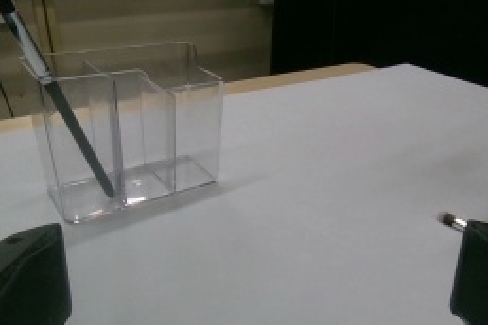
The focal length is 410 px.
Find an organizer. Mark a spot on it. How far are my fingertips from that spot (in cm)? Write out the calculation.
Where the fingertips would meet: at (255, 238), depth ≈ 11.4 cm
Organizer: at (142, 95), depth ≈ 26.5 cm
Ahead = object depth - fingertip depth = 26.5 - 11.4 = 15.1 cm
Right of the fingertips ≈ -6.0 cm
Down from the fingertips ≈ -8.3 cm
Distance = √(ahead² + right² + down²) = √(15.1² + (-6.0)² + (-8.3)²) = 18.2 cm
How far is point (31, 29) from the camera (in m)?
1.33
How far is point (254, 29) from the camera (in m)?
1.86
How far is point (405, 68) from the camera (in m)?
0.68
